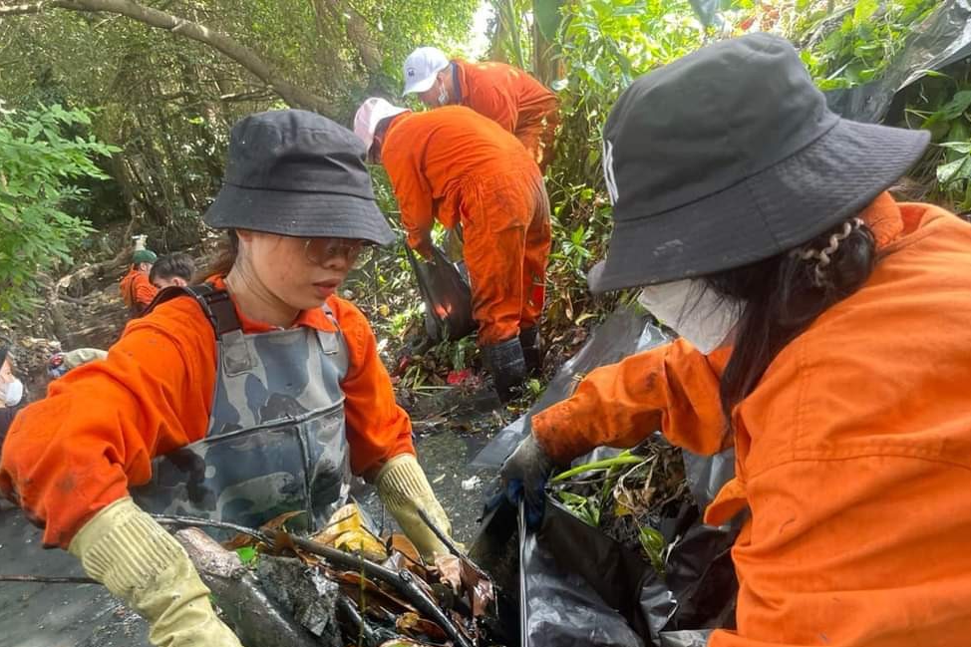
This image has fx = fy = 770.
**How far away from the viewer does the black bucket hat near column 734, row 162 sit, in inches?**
About 26.3 inches.

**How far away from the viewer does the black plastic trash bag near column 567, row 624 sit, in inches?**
About 38.1 inches.

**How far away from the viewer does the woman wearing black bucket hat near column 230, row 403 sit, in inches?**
About 45.0 inches.

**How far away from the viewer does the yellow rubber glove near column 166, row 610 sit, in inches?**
About 37.5 inches.

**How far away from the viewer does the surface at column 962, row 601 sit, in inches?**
About 23.0 inches.

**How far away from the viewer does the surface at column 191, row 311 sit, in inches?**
About 44.1 inches.

